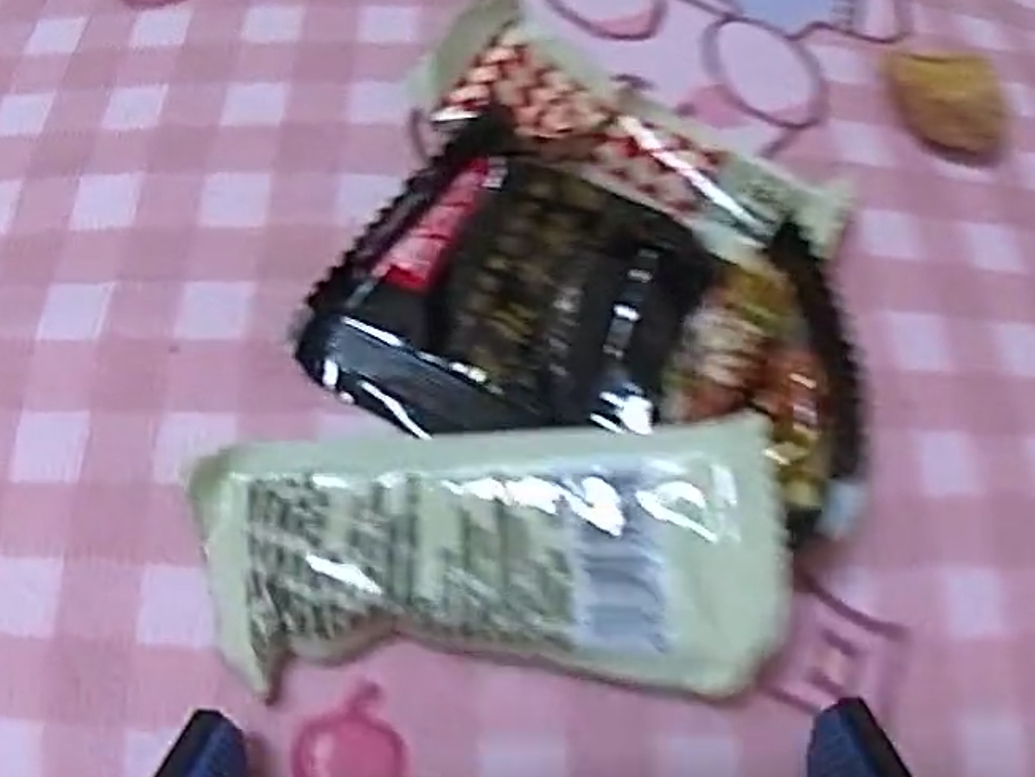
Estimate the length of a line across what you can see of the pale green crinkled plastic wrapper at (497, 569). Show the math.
Physical size ≈ 7.9 cm
Endpoints: (208, 587), (789, 551)
Size in pixels = sqrt((789 - 208)^2 + (587 - 551)^2) = 582 px
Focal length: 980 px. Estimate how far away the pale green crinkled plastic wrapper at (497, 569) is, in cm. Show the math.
Distance = focal length * physical size / size in pixels = 980 * 7.9 / 582 = 13.3 cm
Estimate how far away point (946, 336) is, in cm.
16.6
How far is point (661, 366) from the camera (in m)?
0.141
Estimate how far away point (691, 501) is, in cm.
13.1
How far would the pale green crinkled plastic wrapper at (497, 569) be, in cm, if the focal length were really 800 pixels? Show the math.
Distance = focal length * physical size / size in pixels = 800 * 7.9 / 582 = 10.9 cm
